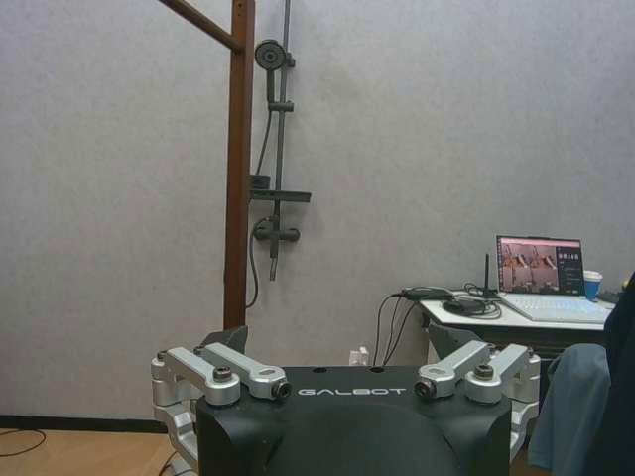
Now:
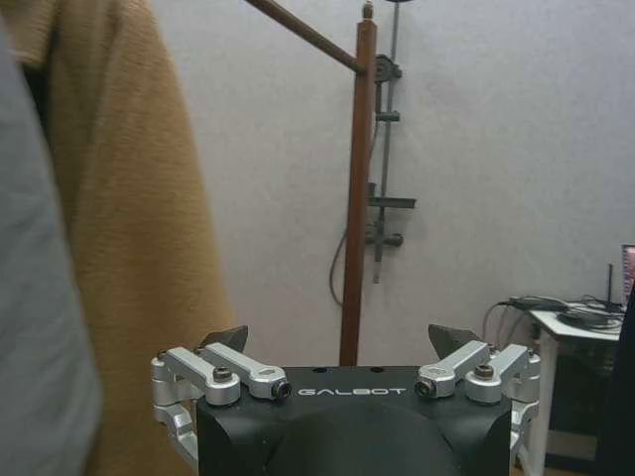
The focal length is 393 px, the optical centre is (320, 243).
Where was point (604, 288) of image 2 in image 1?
[483, 275]
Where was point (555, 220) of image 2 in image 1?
[441, 213]
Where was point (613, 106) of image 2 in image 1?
[487, 108]
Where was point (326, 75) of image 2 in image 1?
[215, 59]
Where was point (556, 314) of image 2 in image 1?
[442, 303]
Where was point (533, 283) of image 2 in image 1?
[423, 273]
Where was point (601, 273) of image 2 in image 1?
[480, 262]
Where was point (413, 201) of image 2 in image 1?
[308, 195]
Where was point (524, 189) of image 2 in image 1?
[413, 184]
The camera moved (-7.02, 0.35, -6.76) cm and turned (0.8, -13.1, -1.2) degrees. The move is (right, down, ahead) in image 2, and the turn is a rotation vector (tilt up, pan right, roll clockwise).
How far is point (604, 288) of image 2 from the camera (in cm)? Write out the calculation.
Match in image 1: (483, 275)
Lens distortion: small
Corrected for the turn = (483, 275) rotated by (-0.8, 13.1, 1.2) degrees = (601, 290)
Disparity in x = 601 - 604 = -3 px, too small to triangulate
Depth ≈ 160.4 cm
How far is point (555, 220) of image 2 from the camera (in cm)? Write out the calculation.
Match in image 1: (441, 213)
Lens distortion: small
Corrected for the turn = (441, 213) rotated by (-0.8, 13.1, 1.2) degrees = (549, 219)
Disparity in x = 549 - 555 = -6 px, too small to triangulate
Depth ≈ 163.0 cm
